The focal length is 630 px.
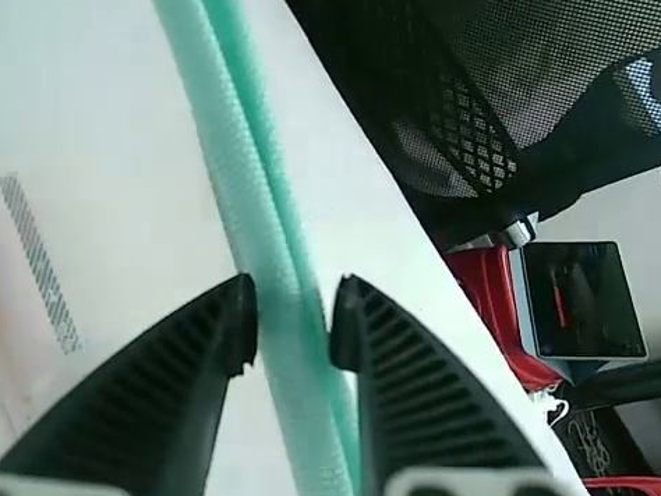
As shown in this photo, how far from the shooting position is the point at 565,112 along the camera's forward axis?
2.224 feet

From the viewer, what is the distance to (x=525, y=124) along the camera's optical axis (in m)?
0.703

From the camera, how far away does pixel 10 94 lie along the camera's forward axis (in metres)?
0.231

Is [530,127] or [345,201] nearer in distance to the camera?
[345,201]

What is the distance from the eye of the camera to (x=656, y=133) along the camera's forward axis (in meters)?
0.647

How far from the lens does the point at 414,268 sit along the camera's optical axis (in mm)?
393

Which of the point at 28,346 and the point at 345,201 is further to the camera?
the point at 345,201

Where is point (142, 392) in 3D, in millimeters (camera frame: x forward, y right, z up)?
(98, -29, -23)

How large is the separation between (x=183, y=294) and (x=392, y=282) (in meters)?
0.149

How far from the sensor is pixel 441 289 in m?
0.409

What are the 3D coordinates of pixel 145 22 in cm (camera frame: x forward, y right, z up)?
(29.3, -8.8, 10.8)

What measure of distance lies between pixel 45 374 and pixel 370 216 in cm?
21.5

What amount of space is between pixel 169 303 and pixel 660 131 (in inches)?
22.60

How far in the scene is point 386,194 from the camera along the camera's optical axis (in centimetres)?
40.0

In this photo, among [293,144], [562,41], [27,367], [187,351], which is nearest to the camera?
[187,351]

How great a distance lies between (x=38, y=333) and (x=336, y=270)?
16.2 centimetres

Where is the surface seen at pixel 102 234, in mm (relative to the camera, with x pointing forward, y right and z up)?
(240, -88, 5)

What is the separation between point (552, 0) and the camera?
2.048ft

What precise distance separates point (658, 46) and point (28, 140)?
1.940 feet

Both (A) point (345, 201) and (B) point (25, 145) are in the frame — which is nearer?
(B) point (25, 145)

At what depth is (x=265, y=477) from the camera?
0.840ft

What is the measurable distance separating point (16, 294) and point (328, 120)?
0.220 meters

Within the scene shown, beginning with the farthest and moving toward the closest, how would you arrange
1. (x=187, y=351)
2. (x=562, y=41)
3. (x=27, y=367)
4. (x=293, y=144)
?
(x=562, y=41)
(x=293, y=144)
(x=27, y=367)
(x=187, y=351)
